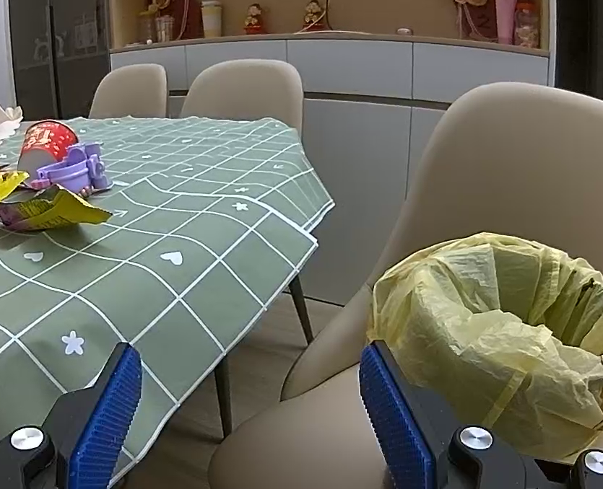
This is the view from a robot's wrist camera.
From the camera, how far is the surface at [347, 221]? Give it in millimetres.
1509

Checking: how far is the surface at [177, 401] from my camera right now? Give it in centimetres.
26.2

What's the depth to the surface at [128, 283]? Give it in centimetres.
27.0

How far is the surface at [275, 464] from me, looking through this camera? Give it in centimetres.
51.7

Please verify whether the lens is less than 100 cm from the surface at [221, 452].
yes

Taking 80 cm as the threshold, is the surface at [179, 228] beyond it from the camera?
no

